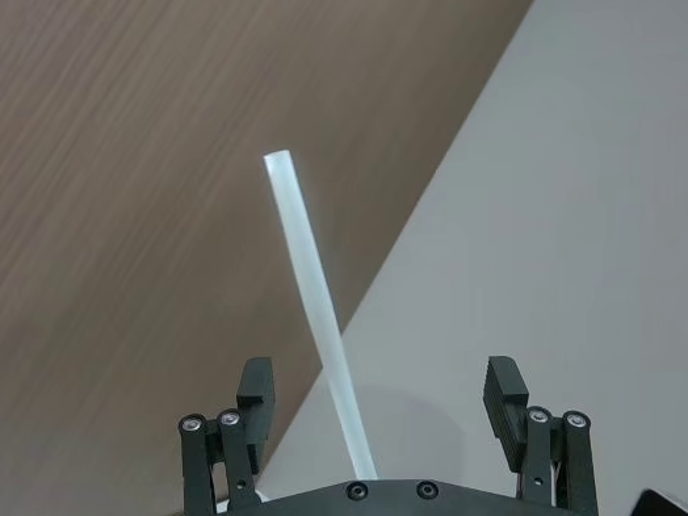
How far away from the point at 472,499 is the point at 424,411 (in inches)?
25.81

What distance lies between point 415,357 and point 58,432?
1.616 feet

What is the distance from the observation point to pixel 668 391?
619 millimetres

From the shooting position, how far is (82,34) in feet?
0.902

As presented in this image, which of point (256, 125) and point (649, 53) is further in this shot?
point (649, 53)

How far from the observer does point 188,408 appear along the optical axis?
536mm

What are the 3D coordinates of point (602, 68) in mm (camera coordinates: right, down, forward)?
(379, -277, 745)

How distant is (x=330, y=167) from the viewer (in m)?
0.547

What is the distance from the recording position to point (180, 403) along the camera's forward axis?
0.520m

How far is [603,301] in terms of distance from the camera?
67.5cm

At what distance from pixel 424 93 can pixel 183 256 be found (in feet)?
1.277

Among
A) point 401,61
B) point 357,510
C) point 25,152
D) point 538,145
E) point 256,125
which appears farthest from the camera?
point 538,145

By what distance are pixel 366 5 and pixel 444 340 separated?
46.8 cm

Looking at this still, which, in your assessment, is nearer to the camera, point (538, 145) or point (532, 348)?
point (532, 348)

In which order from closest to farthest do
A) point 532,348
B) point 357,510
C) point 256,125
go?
point 357,510
point 256,125
point 532,348

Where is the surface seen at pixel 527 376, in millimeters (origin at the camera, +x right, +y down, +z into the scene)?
(252, 163, 697)

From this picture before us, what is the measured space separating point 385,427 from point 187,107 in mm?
567

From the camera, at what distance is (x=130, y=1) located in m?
0.289

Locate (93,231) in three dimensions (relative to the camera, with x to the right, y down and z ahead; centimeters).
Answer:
(-16.2, -1.7, 34.0)

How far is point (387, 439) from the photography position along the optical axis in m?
0.759

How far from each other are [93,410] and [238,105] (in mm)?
268

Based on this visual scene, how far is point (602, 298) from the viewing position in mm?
676

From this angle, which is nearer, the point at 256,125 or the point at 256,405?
the point at 256,405
